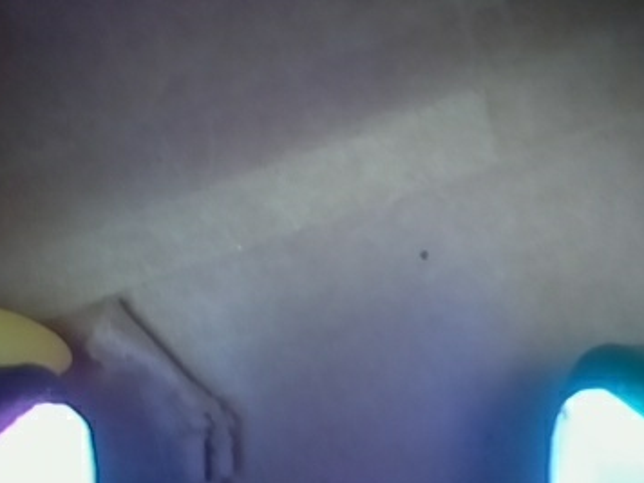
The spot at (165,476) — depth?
About 8.3 cm
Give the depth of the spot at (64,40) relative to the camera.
About 7.0 cm
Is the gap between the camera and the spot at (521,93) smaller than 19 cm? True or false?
True
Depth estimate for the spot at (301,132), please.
About 8.2 cm
